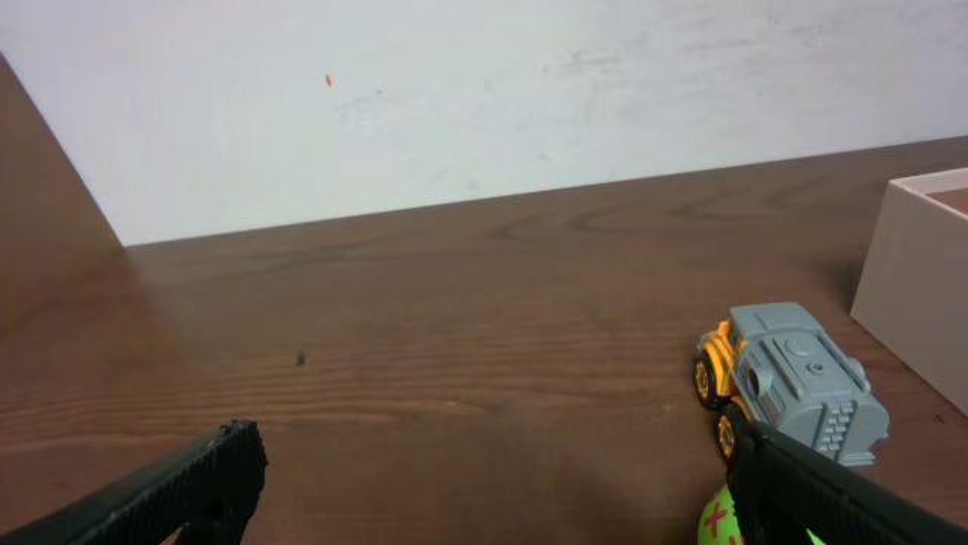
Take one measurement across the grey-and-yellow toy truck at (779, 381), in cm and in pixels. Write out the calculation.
Real span ≈ 9.6 cm
Endpoints: (694, 376), (871, 387)
Apparent span = √((871 − 694)² + (387 − 376)²) = 177 px
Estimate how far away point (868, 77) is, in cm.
52.4
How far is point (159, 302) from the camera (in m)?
0.514
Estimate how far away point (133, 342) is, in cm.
45.6
